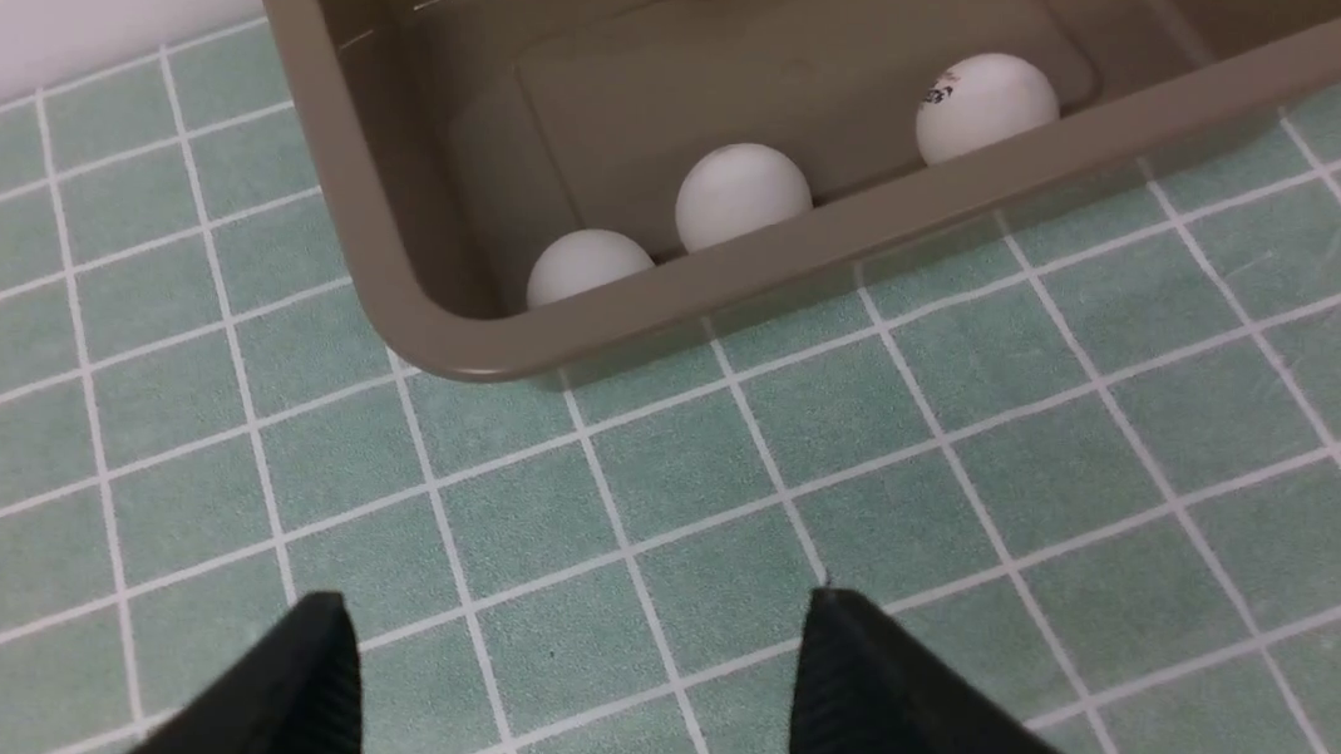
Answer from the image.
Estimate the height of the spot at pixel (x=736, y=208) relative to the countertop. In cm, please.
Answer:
about 3.8 cm
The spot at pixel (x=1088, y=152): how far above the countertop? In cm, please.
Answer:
about 8.6 cm
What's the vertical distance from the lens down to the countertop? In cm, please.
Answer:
about 30.9 cm
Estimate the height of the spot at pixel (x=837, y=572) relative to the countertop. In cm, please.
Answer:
about 0.0 cm
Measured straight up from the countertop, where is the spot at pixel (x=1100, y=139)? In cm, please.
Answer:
about 8.7 cm
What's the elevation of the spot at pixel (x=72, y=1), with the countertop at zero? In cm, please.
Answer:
about 2.6 cm
